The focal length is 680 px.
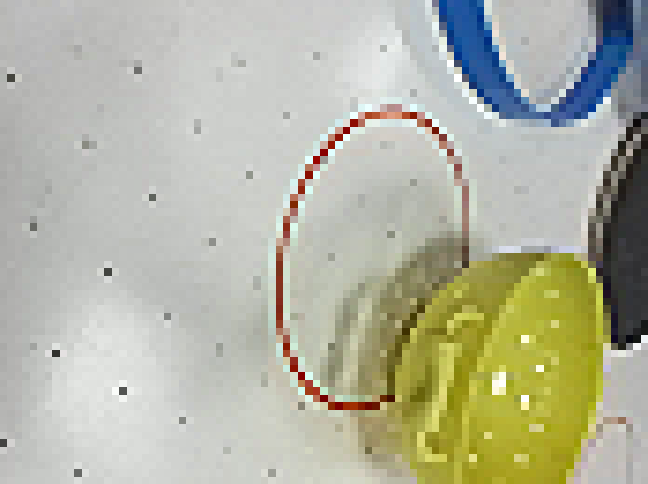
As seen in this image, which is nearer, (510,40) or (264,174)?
(264,174)

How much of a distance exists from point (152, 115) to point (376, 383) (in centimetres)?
15.4

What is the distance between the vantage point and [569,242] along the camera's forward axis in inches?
15.79

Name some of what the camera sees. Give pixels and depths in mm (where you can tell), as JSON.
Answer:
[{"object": "red ring", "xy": [383, 256]}, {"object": "bowl", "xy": [495, 390], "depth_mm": 320}]

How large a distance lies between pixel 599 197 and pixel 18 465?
356 mm

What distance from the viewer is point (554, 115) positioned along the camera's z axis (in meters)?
0.334

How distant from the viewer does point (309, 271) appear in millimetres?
245

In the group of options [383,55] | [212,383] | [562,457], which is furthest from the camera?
[562,457]

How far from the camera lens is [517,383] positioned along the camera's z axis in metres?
0.321

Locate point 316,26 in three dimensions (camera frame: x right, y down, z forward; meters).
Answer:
(-0.003, -0.073, 0.228)

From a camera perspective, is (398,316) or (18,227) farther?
(398,316)

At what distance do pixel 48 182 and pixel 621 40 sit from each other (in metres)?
0.326

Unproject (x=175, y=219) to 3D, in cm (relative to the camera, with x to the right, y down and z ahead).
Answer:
(-4.4, -0.7, 19.9)

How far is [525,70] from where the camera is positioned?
331 millimetres

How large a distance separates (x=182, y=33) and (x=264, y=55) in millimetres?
31

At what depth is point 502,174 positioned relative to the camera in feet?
1.089

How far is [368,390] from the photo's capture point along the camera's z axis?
28.3 cm

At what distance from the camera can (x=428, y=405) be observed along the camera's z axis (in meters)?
0.222
